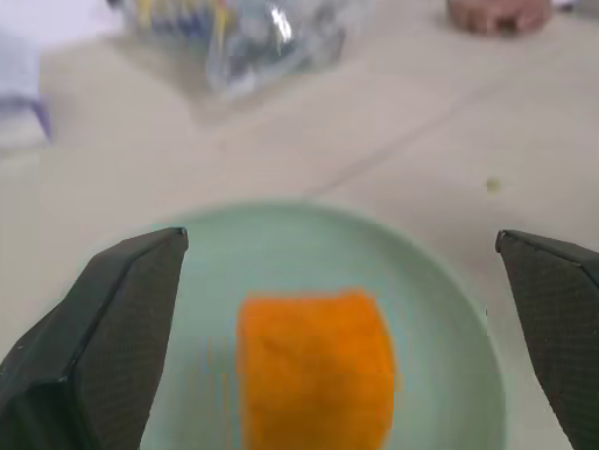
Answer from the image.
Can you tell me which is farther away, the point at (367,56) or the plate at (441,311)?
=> the point at (367,56)
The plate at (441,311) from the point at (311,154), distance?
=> 158 millimeters
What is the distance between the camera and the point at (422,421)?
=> 175 millimeters
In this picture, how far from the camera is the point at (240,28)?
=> 373 millimeters
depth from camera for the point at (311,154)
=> 327 millimeters
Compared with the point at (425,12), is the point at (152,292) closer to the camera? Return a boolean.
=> true
